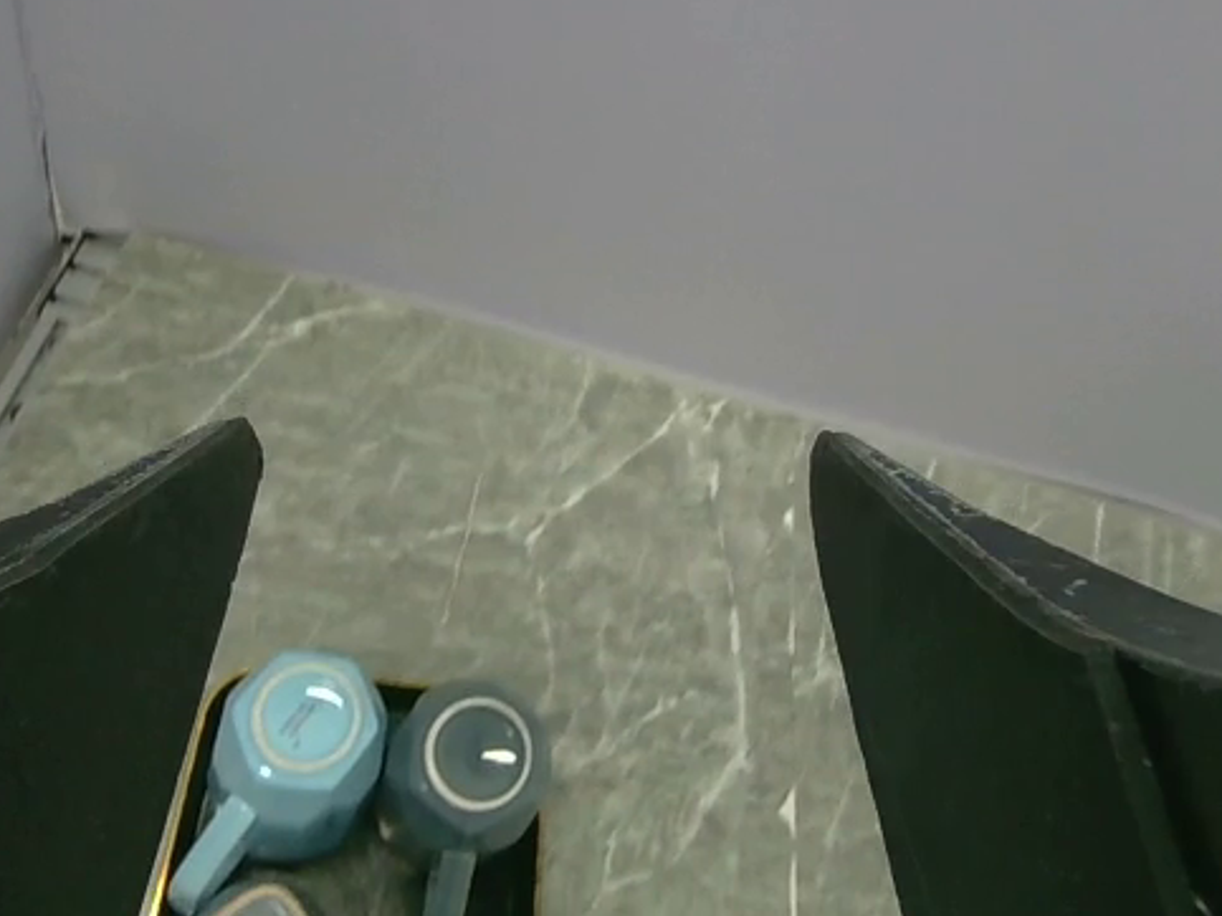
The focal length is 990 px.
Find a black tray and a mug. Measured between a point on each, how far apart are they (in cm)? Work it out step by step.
Black tray: pixel (365, 886), depth ~ 49.4 cm
Mug: pixel (299, 747), depth ~ 42.1 cm
Difference in the image plane ~ 10.2 cm
Depth difference = 49.4 - 42.1 = 7.3 cm
Total distance = sqrt(difference in the image plane**2 + depth difference**2) = sqrt(10.2**2 + 7.3**2) = 12.5 cm
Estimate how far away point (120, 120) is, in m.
0.62
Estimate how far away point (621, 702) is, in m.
0.59
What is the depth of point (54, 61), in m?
0.59
